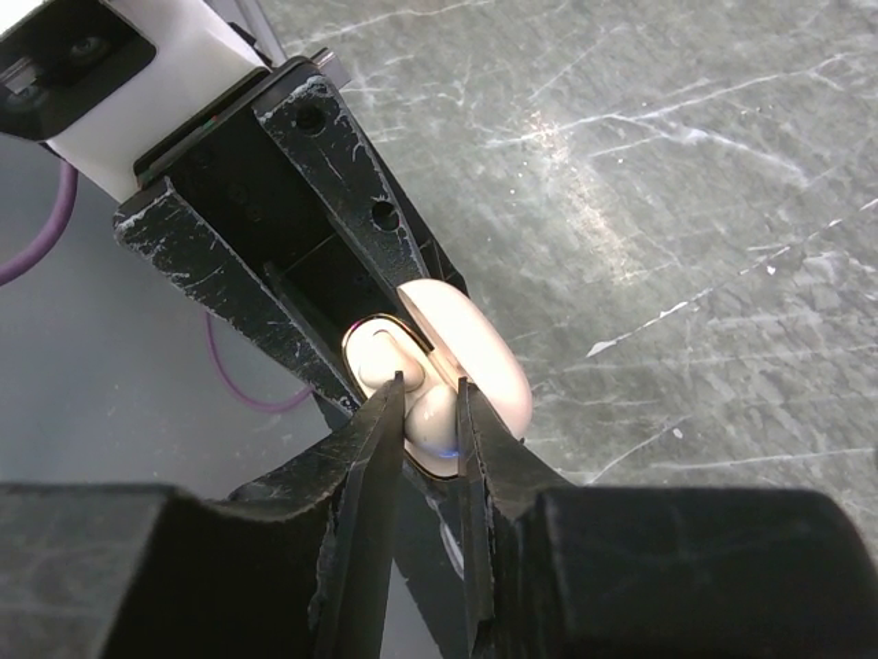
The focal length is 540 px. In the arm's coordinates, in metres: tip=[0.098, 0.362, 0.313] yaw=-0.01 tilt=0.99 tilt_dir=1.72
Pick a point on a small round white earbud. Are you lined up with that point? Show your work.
Small round white earbud: pixel (386, 357)
Spot straight below the gripper: (429, 393)
Offset right in the picture ≈ -0.012 m
Offset up in the picture ≈ 0.010 m
Picture right, in the arm's axes = (cos(yaw), sin(yaw)) = (cos(-0.01), sin(-0.01)) = (1.000, -0.010)
Picture up, in the arm's axes = (-sin(yaw), cos(yaw)) = (0.010, 1.000)
Move = offset right × picture right + offset up × picture up = -0.012 × (1.000, -0.010) + 0.010 × (0.010, 1.000) = (-0.012, 0.010) m
Target = tip + move = (0.098, 0.362) + (-0.012, 0.010) = (0.086, 0.372) m
Length of the move = √((-0.012)² + 0.010²) = 0.016 m
Lined up (within 0.02 m)? 0.016 < 0.02, so yes
